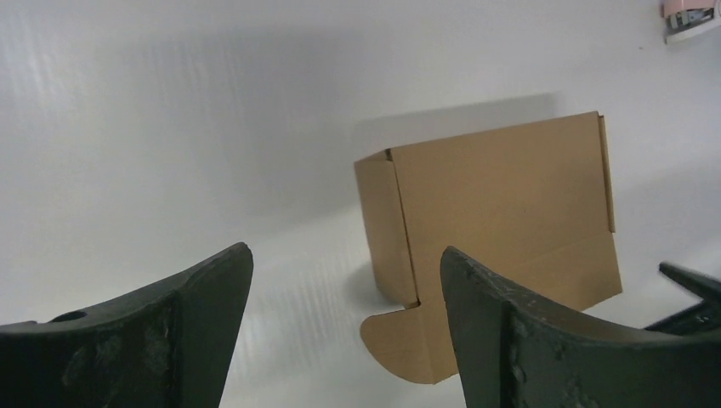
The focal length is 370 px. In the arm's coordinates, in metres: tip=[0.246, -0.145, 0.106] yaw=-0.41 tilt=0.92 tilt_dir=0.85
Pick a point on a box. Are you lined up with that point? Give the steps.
Box: pixel (502, 195)
Spot straight below the gripper: (294, 228)
Offset right in the picture ≈ 0.123 m
Offset up in the picture ≈ 0.024 m
Picture right, in the arm's axes = (cos(yaw), sin(yaw)) = (cos(-0.41), sin(-0.41)) = (0.917, -0.399)
Picture up, in the arm's axes = (-sin(yaw), cos(yaw)) = (0.399, 0.917)
Move = offset right × picture right + offset up × picture up = 0.123 × (0.917, -0.399) + 0.024 × (0.399, 0.917) = (0.122, -0.027) m
Target = tip + move = (0.246, -0.145) + (0.122, -0.027) = (0.368, -0.172) m
Length of the move = √(0.122² + (-0.027)²) = 0.125 m
Lined up (within 0.02 m)? 0.125 ≥ 0.02, so no
